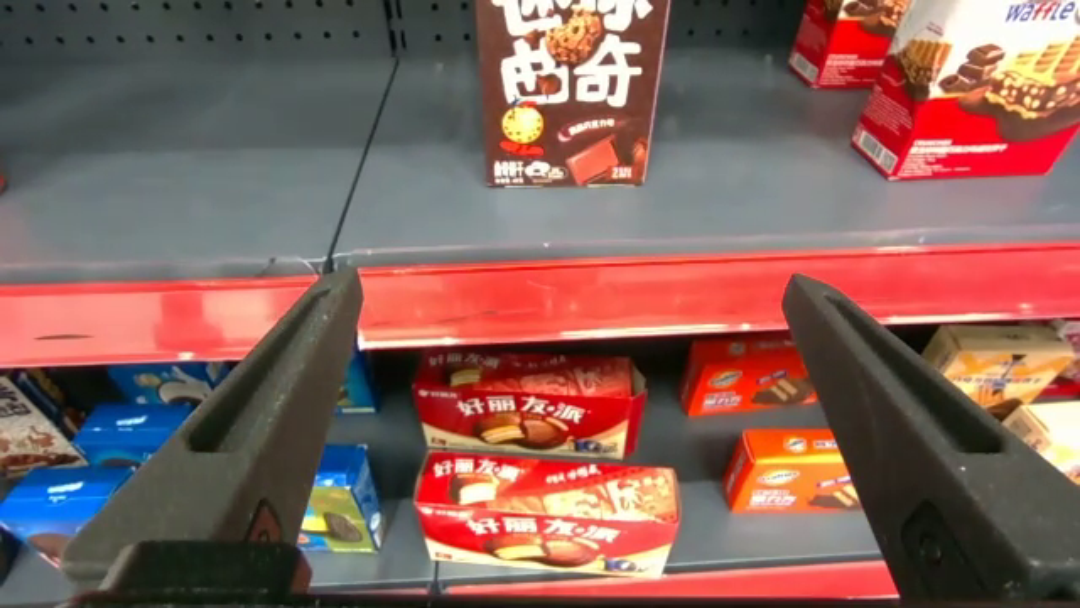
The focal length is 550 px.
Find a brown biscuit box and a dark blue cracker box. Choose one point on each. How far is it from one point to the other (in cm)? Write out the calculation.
Brown biscuit box: pixel (571, 51), depth ≈ 27.1 cm
Dark blue cracker box: pixel (54, 500), depth ≈ 48.9 cm
Difference across the image ≈ 53.5 cm
Depth difference = 48.9 - 27.1 = 21.8 cm
Total distance = √(difference across the image² + depth difference²) = √(53.5² + 21.8²) = 57.8 cm
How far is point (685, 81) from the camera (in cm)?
44.4
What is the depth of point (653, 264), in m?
0.28
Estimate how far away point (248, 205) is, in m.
0.31
